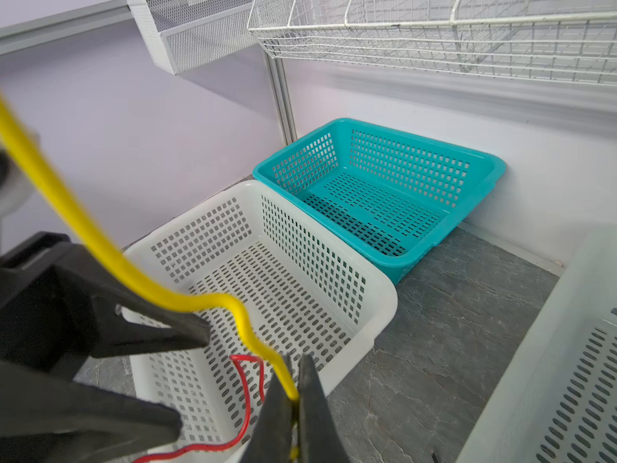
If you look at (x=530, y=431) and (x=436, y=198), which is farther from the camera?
(x=436, y=198)

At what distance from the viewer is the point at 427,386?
0.310 meters

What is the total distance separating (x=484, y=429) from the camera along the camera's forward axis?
0.196m

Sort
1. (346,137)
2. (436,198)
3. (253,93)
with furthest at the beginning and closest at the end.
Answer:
(253,93), (346,137), (436,198)

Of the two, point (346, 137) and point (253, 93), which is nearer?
point (346, 137)

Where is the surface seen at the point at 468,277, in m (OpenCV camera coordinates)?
(0.229, 0.062, 0.393)

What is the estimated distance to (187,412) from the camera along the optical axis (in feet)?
0.891

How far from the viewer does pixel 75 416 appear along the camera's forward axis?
0.086 meters

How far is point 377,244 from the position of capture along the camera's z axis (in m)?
0.459

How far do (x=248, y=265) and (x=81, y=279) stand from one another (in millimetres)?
355

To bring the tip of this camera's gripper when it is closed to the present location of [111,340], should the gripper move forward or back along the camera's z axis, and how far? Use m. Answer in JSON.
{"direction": "forward", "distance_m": 0.045}

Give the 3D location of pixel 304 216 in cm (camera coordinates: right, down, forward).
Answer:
(-0.6, -2.1, 38.0)

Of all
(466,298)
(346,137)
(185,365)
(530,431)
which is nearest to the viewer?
(530,431)

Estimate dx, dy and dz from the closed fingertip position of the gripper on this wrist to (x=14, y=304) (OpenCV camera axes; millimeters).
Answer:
(-113, -20, 3)

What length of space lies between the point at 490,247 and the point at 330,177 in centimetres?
33.6

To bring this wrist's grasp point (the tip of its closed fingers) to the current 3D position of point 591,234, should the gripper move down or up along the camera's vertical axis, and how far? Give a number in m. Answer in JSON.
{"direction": "up", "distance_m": 0.045}

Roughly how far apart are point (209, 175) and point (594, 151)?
0.719 metres

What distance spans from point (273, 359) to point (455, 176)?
1.536 feet

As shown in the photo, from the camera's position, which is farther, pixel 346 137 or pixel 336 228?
pixel 346 137

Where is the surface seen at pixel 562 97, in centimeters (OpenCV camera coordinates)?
(29.5, -14.7, 31.8)

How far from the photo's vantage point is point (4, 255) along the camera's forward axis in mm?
115

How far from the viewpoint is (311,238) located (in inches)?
14.76

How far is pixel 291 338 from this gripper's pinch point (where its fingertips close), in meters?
0.285

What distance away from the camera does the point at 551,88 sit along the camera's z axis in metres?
0.321

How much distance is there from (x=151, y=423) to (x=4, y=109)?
0.106 m

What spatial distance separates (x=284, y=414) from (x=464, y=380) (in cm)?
32.2

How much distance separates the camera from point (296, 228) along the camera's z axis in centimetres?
39.9
